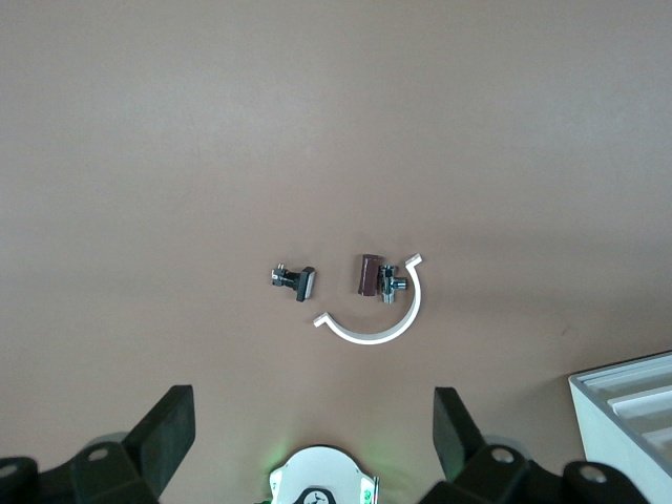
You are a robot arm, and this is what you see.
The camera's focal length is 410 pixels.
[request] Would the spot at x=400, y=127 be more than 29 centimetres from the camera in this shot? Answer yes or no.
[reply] Yes
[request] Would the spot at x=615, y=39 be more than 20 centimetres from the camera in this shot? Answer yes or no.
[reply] Yes
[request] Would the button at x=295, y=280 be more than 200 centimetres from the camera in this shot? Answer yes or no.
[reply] No
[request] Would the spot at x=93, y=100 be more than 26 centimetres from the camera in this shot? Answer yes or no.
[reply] Yes
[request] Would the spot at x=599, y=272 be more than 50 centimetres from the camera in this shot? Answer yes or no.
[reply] Yes
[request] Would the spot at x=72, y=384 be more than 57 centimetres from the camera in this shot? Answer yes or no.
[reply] Yes
